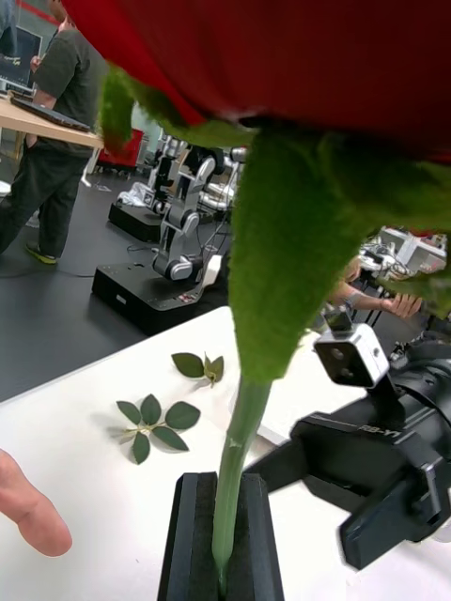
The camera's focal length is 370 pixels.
> If you stretched a string from the spot at (22,443) straight to the spot at (155,376), how long would it be?
Approximately 0.247 m.
> depth of the spot at (430,501)
Approximately 0.213 m.
> What depth would a depth sensor at the camera report for the spot at (36,19)?
Approximately 3.437 m.
> How far away does the spot at (22,443) sit from the point where this was shot?
Approximately 0.448 m.
> i need the depth for the spot at (140,469)
Approximately 0.475 m.
> How far off is the spot at (140,469) from the spot at (101,489)?
Approximately 0.057 m.
